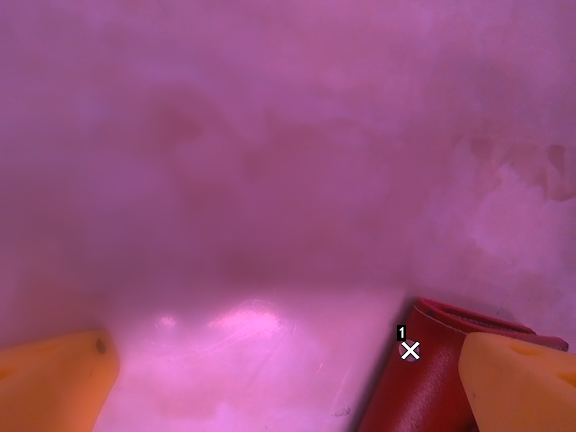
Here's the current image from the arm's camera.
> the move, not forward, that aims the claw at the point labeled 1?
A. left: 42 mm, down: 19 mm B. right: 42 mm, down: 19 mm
B
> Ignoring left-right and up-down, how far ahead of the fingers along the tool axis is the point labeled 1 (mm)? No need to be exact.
18 mm
